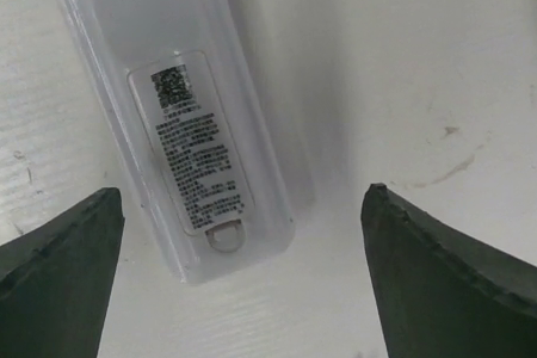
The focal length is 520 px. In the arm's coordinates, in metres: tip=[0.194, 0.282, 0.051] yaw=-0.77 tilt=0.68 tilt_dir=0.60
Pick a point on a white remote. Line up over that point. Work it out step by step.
White remote: at (170, 61)
Where the gripper would land: (234, 181)
Offset right in the picture ≈ -0.018 m
Offset up in the picture ≈ 0.039 m
Picture right, in the arm's axes = (cos(yaw), sin(yaw)) = (cos(-0.77), sin(-0.77)) = (0.718, -0.696)
Picture up, in the arm's axes = (-sin(yaw), cos(yaw)) = (0.696, 0.718)
Move = offset right × picture right + offset up × picture up = -0.018 × (0.718, -0.696) + 0.039 × (0.696, 0.718) = (0.014, 0.041) m
Goal = tip + move = (0.194, 0.282) + (0.014, 0.041) = (0.208, 0.323) m
Length of the move = √(0.014² + 0.041²) = 0.043 m
Already lined up (within 0.02 m)? 0.043 ≥ 0.02, so no
